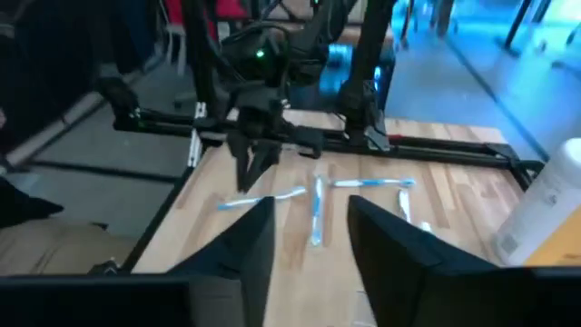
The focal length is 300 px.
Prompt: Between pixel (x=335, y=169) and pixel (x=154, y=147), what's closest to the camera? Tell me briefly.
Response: Pixel (x=335, y=169) is closer to the camera.

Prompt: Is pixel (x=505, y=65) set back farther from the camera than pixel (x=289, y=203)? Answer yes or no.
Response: yes

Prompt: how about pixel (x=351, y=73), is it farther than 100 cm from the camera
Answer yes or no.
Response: no

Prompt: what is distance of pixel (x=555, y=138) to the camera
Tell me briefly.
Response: It's about 222.7 cm away.

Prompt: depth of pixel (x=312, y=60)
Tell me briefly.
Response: Looks like 46.4 cm.

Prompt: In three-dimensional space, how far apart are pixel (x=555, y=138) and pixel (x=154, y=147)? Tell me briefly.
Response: Just about 298.9 cm.

